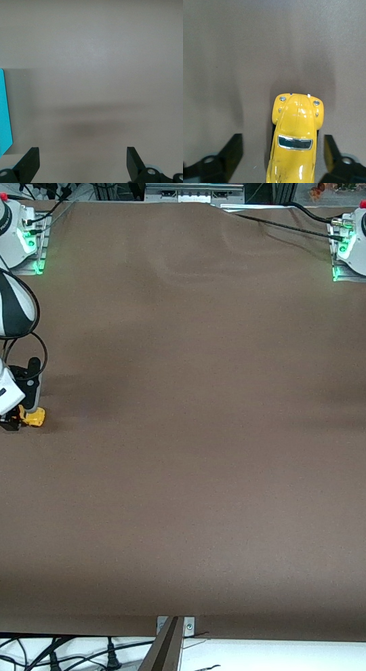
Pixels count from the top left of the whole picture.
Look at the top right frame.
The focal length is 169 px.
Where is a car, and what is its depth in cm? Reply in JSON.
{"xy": [282, 142], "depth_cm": 13.3}
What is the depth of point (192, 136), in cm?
17.5
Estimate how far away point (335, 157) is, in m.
0.116
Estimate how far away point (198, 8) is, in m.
0.162
